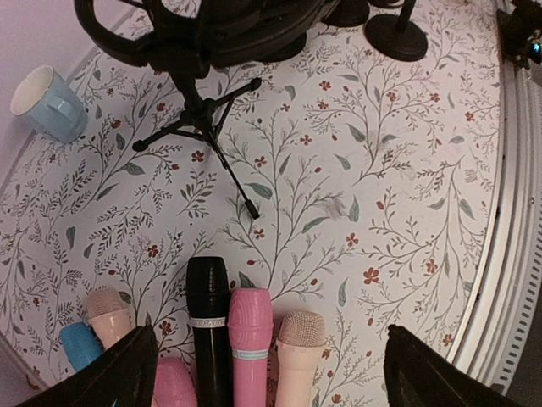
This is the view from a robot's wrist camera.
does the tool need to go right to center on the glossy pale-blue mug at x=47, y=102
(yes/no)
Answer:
No
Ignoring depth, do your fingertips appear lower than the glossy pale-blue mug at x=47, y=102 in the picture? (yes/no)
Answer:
Yes
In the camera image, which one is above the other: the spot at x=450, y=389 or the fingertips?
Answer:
The fingertips
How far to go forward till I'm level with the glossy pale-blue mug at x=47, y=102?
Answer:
24.0 cm
